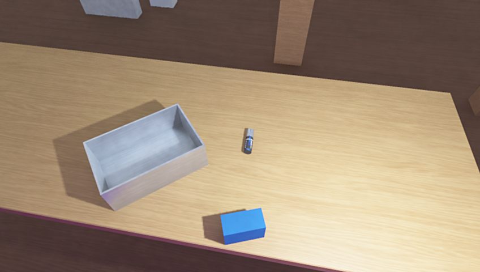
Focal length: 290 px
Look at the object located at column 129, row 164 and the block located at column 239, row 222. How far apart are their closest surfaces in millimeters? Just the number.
142
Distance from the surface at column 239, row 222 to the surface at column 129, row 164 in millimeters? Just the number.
302
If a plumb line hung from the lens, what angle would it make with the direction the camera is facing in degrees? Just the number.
37
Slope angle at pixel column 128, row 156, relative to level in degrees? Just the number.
0
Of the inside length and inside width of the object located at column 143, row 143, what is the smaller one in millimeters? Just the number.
134
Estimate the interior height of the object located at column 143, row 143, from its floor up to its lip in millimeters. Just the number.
74
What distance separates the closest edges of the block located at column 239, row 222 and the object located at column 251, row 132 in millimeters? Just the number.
156
